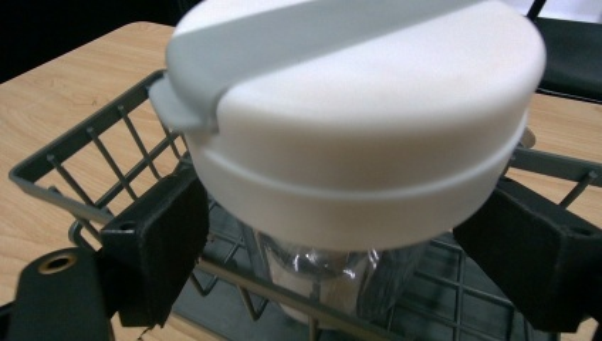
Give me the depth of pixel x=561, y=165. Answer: 12.0 centimeters.
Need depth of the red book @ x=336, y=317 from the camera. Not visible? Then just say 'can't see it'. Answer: can't see it
